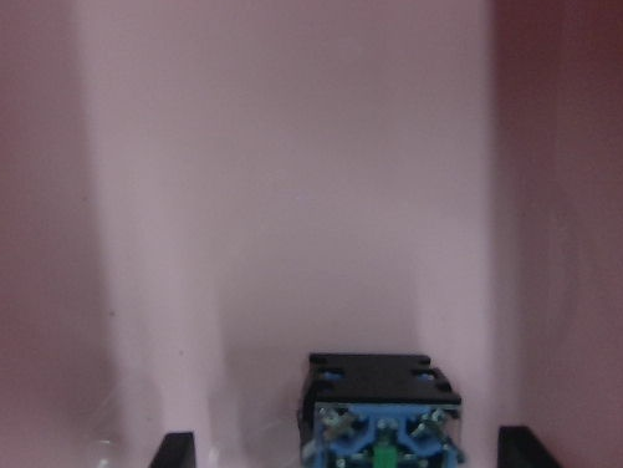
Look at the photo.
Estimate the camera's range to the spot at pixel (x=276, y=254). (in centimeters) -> 14.5 cm.
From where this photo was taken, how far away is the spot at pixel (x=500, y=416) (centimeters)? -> 15.6 cm.
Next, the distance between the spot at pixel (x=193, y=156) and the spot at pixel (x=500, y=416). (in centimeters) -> 10.6 cm.
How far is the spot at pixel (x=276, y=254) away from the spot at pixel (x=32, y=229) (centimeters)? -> 6.0 cm.
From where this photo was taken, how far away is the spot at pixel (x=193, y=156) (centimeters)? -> 14.0 cm.
